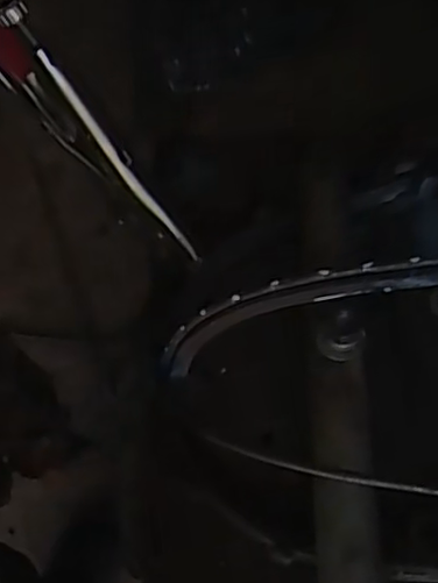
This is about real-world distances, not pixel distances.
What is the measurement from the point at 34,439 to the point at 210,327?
0.107 m

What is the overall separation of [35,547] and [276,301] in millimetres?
909

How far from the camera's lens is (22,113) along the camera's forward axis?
65.86 inches

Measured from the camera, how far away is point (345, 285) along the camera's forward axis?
0.348 metres

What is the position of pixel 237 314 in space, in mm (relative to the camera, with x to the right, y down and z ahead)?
(9, 12, 370)

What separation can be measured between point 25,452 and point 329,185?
0.800 ft

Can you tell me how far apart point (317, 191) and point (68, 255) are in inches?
45.15

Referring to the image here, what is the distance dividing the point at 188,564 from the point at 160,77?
1639mm

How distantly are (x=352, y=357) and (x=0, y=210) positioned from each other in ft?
4.660

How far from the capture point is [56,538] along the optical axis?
1138mm

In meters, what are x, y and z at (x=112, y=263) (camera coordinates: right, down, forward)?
(-0.211, -0.054, 1.498)

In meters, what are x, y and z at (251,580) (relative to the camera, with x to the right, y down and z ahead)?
(0.017, 0.158, 0.391)

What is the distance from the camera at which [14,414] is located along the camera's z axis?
37.2 cm

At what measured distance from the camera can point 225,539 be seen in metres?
0.396

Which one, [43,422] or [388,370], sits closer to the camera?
[43,422]

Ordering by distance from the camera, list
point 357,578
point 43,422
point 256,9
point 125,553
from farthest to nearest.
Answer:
point 256,9 > point 125,553 > point 43,422 > point 357,578

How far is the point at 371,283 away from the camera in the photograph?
34.6 centimetres

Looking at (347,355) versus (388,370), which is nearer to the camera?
(347,355)

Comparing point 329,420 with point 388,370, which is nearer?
point 329,420

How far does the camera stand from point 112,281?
1496mm

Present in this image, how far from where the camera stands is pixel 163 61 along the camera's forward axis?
1.796 metres

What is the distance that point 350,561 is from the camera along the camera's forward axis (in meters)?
0.343

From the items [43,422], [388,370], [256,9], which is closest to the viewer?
[43,422]
